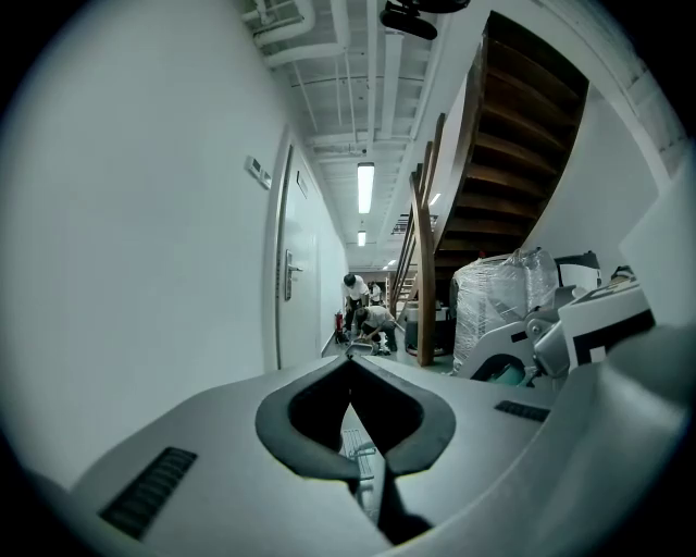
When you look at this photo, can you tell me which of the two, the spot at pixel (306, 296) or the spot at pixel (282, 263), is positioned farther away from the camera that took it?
spot at pixel (306, 296)
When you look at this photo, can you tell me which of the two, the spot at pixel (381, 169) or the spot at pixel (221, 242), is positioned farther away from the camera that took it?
spot at pixel (381, 169)
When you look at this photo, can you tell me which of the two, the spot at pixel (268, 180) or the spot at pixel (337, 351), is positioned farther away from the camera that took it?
spot at pixel (337, 351)
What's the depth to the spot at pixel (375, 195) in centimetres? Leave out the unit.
326
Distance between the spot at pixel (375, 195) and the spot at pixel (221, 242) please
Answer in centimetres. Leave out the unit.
322
